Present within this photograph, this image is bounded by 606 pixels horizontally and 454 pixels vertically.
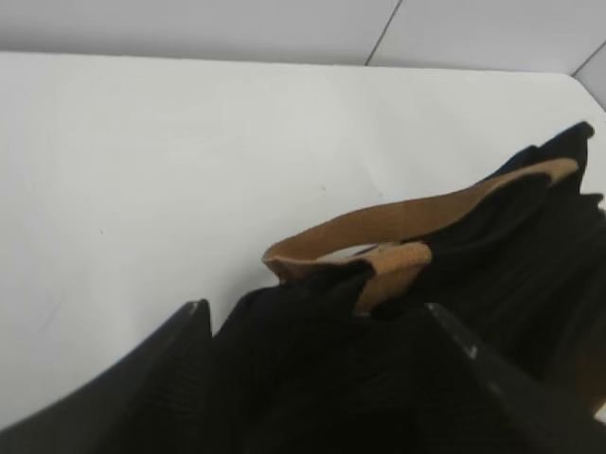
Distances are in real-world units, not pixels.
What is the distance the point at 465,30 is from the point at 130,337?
471 millimetres

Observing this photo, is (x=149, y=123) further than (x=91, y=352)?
Yes

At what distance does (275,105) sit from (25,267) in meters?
0.240

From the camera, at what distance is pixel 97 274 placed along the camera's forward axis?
28.1 cm

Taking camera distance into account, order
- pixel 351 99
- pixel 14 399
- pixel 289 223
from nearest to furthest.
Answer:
pixel 14 399 → pixel 289 223 → pixel 351 99

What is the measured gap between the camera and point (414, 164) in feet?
1.441

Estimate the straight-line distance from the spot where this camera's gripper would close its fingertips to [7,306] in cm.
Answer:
21.3

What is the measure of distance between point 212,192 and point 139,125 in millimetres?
79

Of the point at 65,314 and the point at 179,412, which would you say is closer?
the point at 179,412

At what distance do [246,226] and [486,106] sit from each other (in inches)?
13.70

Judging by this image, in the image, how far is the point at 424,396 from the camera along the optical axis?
10.9 centimetres

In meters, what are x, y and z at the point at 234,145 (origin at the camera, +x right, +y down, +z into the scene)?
(-0.056, -0.054, 0.378)

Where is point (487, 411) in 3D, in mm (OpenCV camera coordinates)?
(30, 32, 76)

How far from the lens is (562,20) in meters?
0.565

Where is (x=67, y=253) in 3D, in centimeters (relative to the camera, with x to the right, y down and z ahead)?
(-14.2, 2.6, 28.2)

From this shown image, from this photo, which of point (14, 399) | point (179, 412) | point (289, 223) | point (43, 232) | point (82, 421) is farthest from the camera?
point (289, 223)

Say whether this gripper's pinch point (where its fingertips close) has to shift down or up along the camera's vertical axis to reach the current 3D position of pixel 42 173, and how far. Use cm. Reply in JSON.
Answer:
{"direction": "up", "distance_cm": 5.6}

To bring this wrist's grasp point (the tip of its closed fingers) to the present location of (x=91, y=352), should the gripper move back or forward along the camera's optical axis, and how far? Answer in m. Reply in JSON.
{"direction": "forward", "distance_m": 0.136}

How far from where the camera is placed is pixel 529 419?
0.070 metres

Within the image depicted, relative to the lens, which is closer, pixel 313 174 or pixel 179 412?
pixel 179 412

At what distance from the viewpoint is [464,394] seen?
8.6 cm

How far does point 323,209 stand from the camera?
37.0 centimetres

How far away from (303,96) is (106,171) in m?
0.199

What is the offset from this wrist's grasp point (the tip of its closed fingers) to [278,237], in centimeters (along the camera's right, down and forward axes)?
(-2.0, -1.2, 22.1)

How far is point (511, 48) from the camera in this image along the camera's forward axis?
0.580 metres

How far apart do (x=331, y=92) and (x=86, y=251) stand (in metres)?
0.276

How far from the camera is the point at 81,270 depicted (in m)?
0.280
